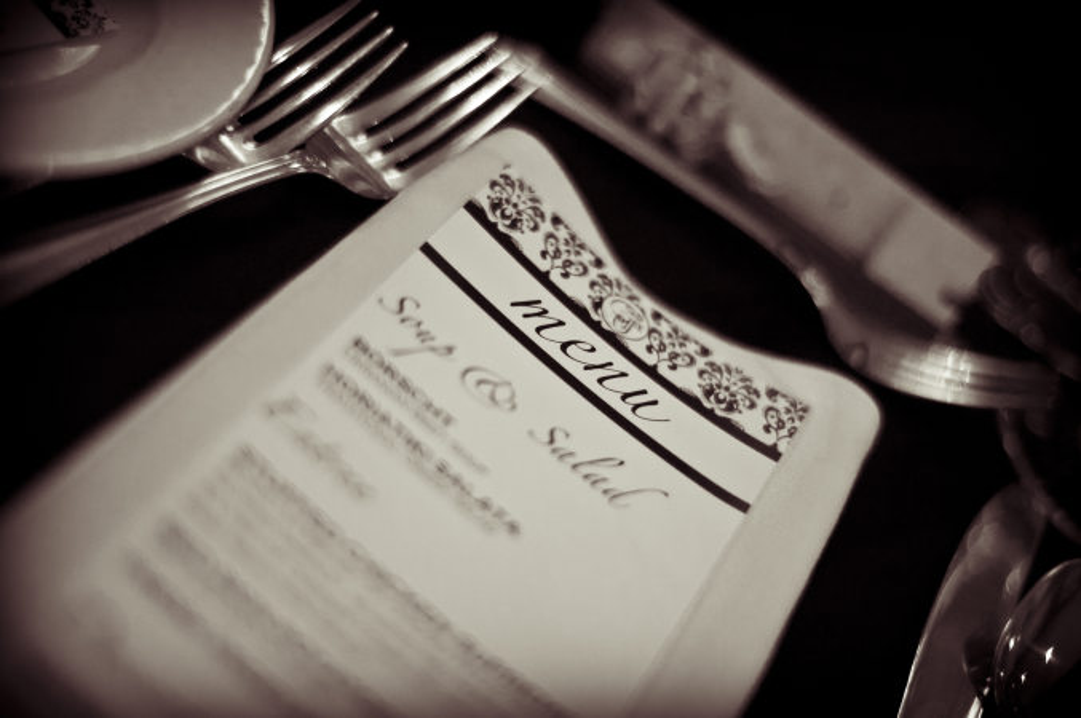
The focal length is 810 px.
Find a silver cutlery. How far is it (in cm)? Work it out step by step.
Pixel: (821, 275)
Edges: (519, 50), (1046, 404)
Size in pixels = √((1046 − 519)² + (404 − 50)²) = 635 px
Actual size ≈ 17.1 cm
Distance = focal length × actual size / size in pixels = 810 × 17.1 / 635 = 21.8 cm
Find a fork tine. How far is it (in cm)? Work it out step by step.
Pixel: (417, 86)
Edges: (347, 130), (495, 35)
Size in pixels = √((495 − 347)² + (130 − 35)²) = 176 px
Actual size ≈ 4.7 cm
Distance = focal length × actual size / size in pixels = 810 × 4.7 / 176 = 21.6 cm
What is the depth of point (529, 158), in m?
0.203
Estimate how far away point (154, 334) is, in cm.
16.6
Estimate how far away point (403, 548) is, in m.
0.149
